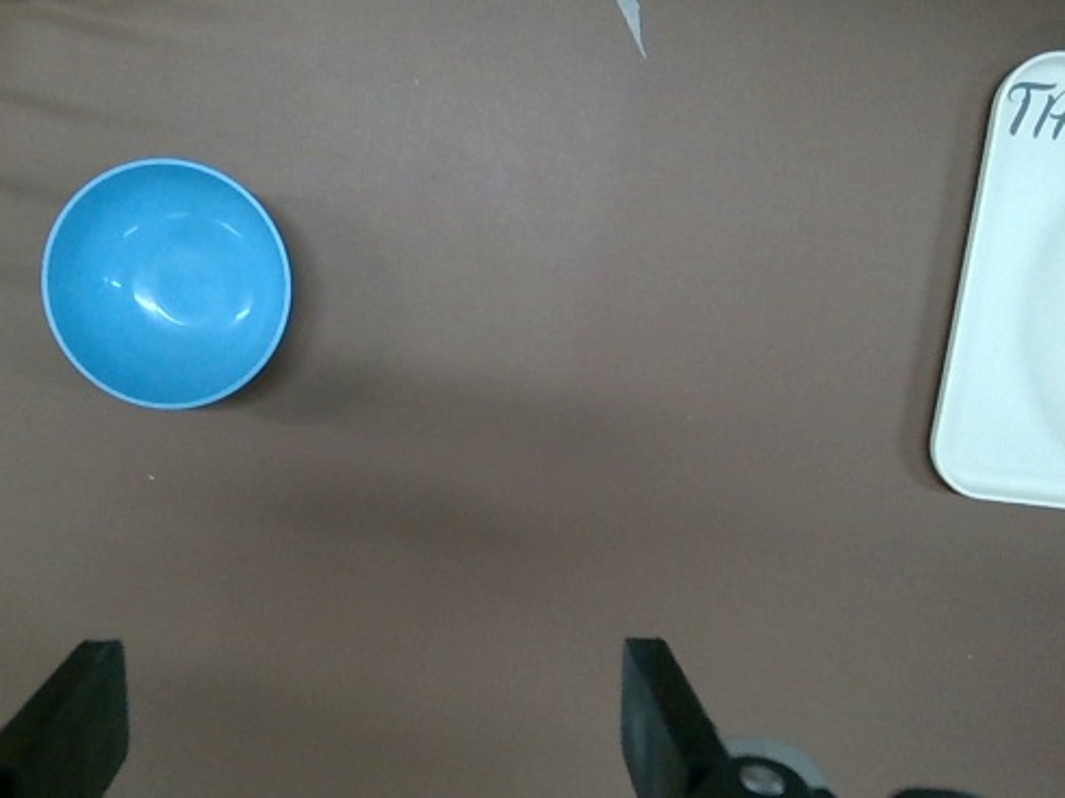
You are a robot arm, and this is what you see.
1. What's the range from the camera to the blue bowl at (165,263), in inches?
19.3 inches
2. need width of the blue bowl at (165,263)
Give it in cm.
13.2 centimeters
